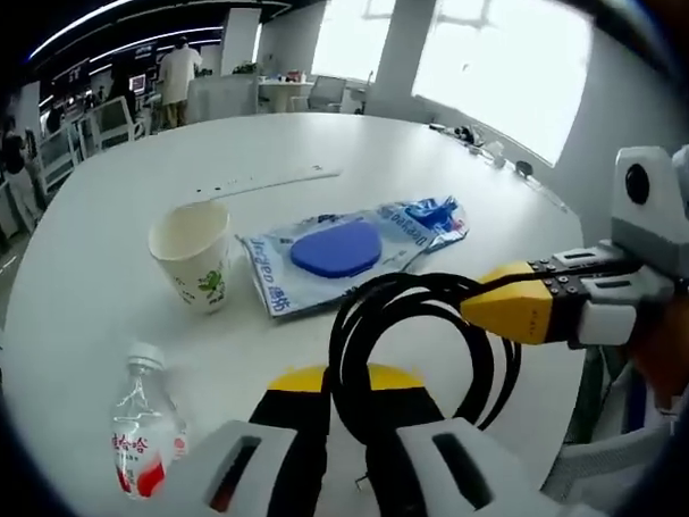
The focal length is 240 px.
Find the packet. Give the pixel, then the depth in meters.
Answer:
[285,288], 0.222 meters

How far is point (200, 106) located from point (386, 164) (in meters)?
1.26

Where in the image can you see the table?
(260,138)

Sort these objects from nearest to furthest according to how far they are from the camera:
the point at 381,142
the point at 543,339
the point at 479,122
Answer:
the point at 543,339
the point at 381,142
the point at 479,122

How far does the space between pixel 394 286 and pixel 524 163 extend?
5.155 feet

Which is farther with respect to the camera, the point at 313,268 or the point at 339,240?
the point at 339,240

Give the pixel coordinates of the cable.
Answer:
[413, 331]

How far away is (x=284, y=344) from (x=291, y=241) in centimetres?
12.2

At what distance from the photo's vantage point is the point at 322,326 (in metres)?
0.21

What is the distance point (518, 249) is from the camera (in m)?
0.39

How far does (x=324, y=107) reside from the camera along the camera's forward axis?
250.4cm

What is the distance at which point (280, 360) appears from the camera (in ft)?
0.59

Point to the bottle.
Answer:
[144, 427]

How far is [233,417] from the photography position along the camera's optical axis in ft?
0.45

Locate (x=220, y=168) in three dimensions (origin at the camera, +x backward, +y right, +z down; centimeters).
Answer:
(-39.8, -24.1, -17.4)

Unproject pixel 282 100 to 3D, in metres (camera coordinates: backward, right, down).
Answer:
(-2.752, -0.881, -2.216)

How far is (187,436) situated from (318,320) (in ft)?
0.52

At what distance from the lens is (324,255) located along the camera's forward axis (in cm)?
25.6

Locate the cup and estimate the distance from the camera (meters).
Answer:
(194,253), 0.141 meters

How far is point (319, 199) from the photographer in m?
0.37

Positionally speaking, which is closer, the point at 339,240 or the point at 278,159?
the point at 339,240

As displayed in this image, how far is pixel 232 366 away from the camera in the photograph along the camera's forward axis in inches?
6.53
